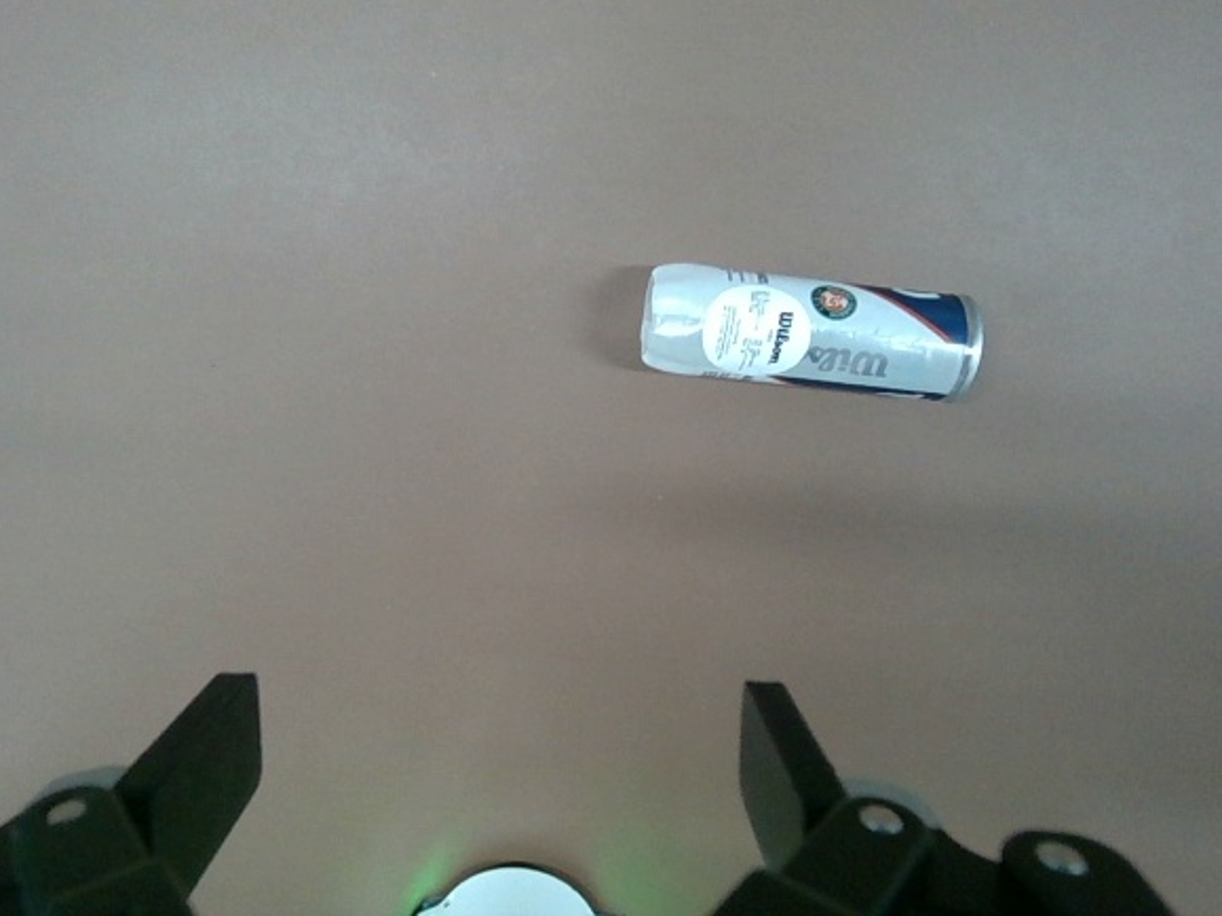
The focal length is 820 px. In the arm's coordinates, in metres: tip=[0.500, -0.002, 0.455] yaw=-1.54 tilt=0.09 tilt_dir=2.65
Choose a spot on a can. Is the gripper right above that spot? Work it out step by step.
Can: at (718, 323)
Where the gripper would land: (567, 399)
Offset right in the picture ~ 0.101 m
Offset up in the picture ~ 0.059 m
Picture right, in the arm's axes = (cos(yaw), sin(yaw)) = (cos(-1.54), sin(-1.54)) = (0.031, -1.000)
Picture up, in the arm's axes = (-sin(yaw), cos(yaw)) = (1.000, 0.031)
Move = offset right * picture right + offset up * picture up = 0.101 * (0.031, -1.000) + 0.059 * (1.000, 0.031) = (0.062, -0.099) m
New position = tip + move = (0.500, -0.002) + (0.062, -0.099) = (0.562, -0.101) m
Distance to move = sqrt(0.062**2 + (-0.099)**2) = 0.117 m
Lined up (within 0.02 m)? 0.117 >= 0.02, so no
